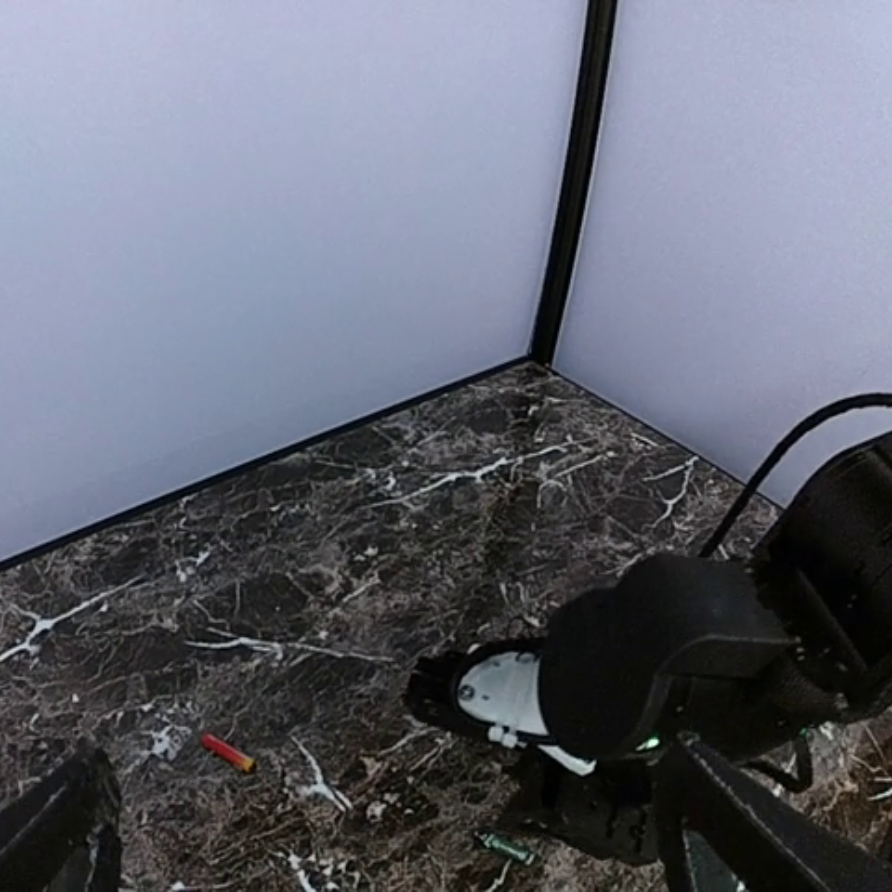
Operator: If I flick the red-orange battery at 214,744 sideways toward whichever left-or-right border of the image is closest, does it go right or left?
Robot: left
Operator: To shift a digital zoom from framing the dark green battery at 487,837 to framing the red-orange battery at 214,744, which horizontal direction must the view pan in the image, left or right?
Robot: left
